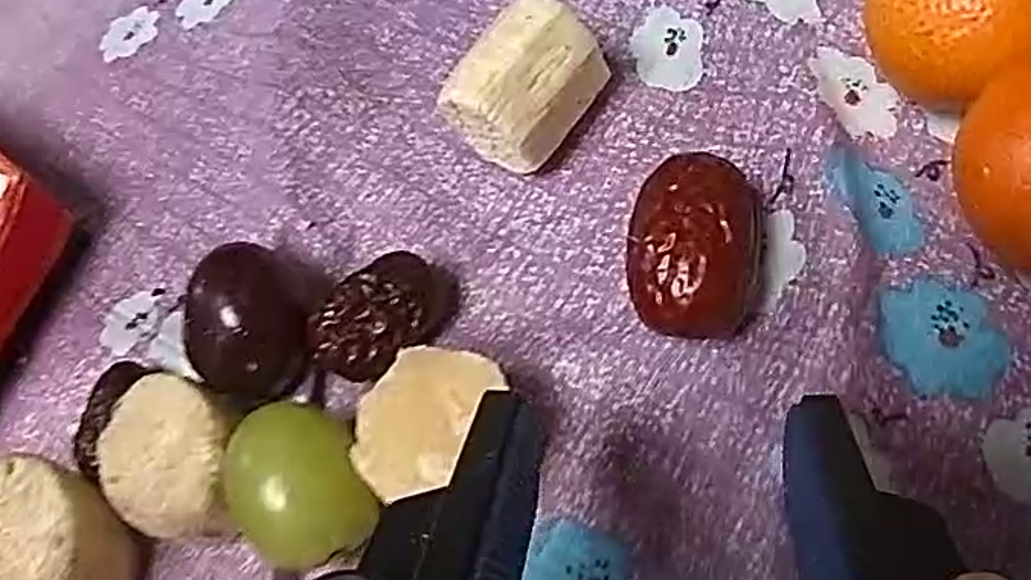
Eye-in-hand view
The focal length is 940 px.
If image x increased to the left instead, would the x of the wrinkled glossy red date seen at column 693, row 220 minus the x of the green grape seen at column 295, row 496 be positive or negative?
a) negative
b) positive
a
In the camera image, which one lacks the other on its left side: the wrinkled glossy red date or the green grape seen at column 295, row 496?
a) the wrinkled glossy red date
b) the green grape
b
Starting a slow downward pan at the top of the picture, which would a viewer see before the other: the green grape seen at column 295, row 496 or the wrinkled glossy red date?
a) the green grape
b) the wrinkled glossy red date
b
